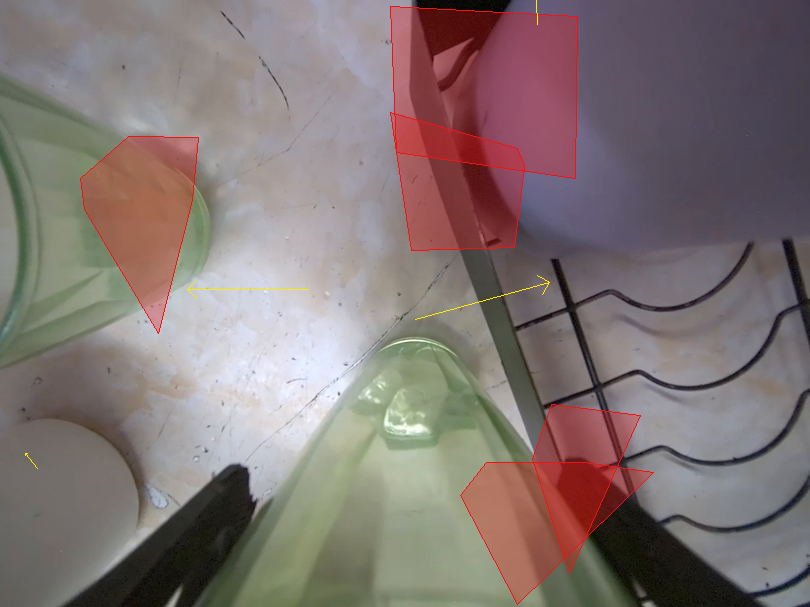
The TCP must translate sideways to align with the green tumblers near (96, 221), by 8.4 centimetres left.
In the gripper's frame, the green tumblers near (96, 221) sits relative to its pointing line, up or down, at 6.3 centimetres up.
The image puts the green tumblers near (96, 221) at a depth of 9.3 centimetres.
